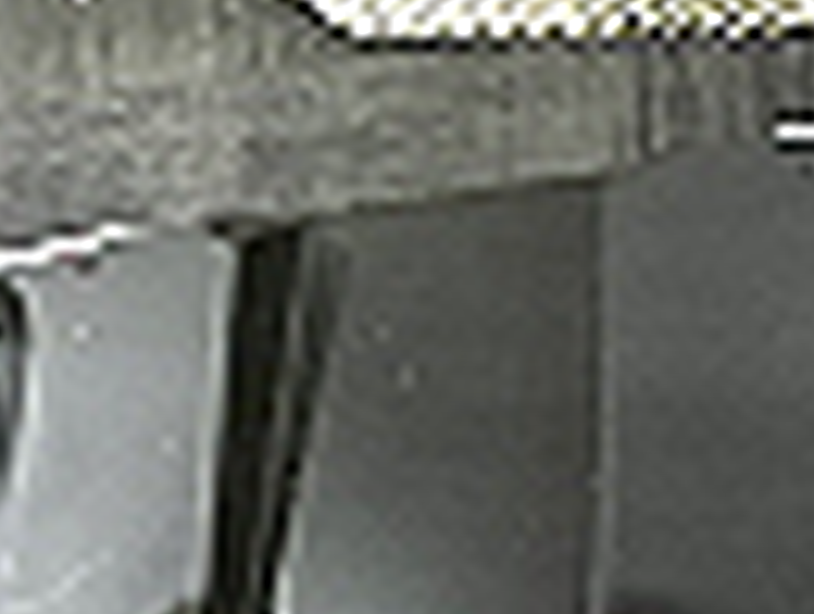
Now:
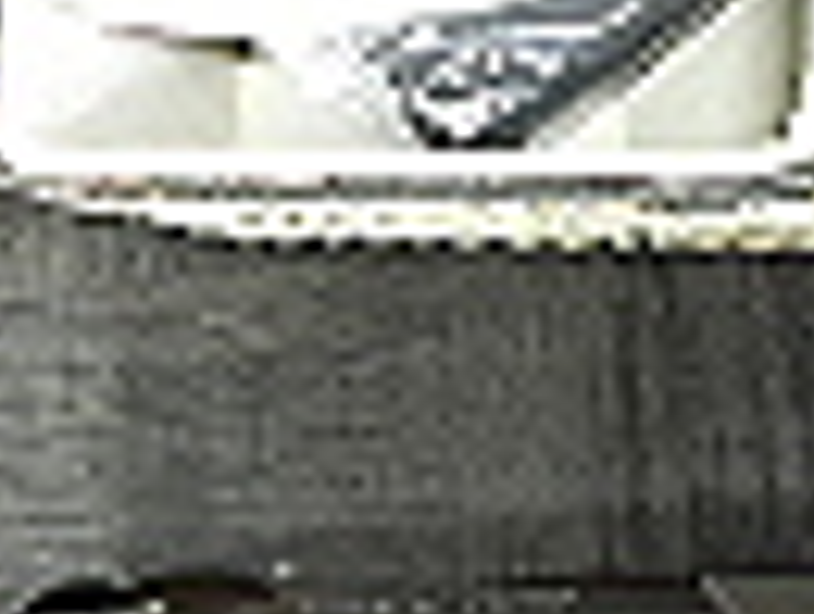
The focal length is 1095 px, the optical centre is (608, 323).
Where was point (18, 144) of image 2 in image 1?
out of view
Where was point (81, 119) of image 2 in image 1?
out of view
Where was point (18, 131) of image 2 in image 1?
out of view
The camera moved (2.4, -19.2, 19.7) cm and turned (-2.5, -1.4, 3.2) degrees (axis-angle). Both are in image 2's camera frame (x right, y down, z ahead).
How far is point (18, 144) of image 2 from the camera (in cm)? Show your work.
Match in image 1: out of view, so can't triangulate
Depth ≈ 47.1 cm
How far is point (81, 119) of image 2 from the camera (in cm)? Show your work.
Match in image 1: out of view, so can't triangulate
Depth ≈ 50.1 cm
